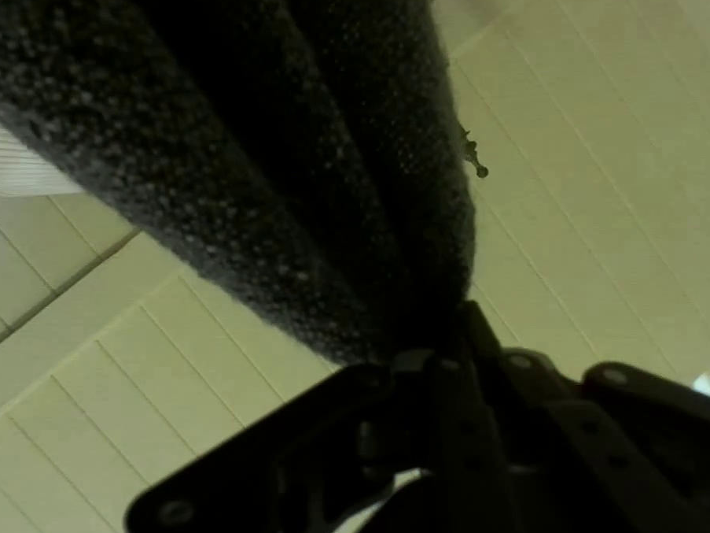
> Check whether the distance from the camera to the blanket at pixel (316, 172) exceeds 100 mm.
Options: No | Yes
Yes
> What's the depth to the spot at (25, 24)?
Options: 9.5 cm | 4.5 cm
9.5 cm
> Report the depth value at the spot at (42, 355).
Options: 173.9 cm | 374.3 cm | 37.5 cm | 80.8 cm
80.8 cm
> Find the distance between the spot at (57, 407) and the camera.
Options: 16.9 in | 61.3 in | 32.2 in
32.2 in
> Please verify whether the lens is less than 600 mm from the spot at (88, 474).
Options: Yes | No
No
